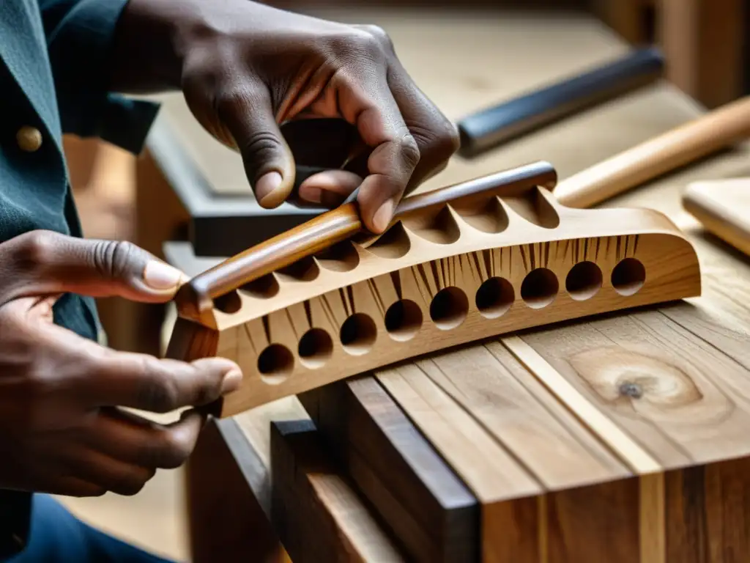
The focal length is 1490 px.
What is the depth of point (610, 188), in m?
0.96
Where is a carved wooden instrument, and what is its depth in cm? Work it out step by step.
Pixel: (422, 282)
Edges: (175, 331), (677, 229)
Apparent size = sqrt((677 - 175)^2 + (331 - 229)^2) = 512 px
True size ≈ 25.0 cm
Distance from the camera = focal length * true size / apparent size = 1490 * 25.0 / 512 = 72.8 cm
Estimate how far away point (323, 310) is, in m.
0.69
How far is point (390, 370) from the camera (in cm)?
71.9
